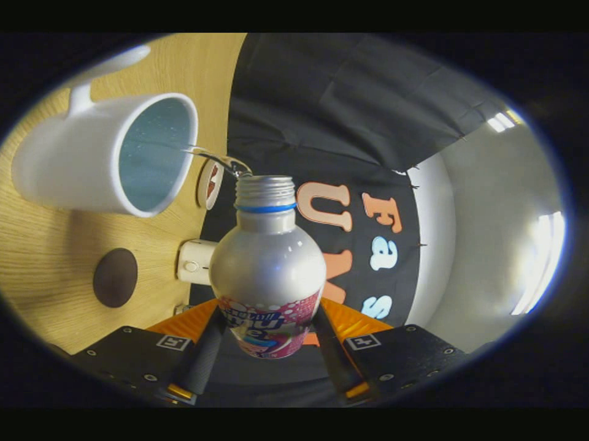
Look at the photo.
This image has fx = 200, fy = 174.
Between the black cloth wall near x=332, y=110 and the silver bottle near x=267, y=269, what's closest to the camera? the silver bottle
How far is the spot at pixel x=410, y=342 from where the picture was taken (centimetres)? around 7 centimetres
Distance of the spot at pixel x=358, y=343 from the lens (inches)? around 3 inches
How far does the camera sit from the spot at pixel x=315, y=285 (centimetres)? around 10 centimetres
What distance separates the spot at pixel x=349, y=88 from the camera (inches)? around 24 inches
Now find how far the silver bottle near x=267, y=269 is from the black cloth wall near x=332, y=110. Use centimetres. around 90 centimetres
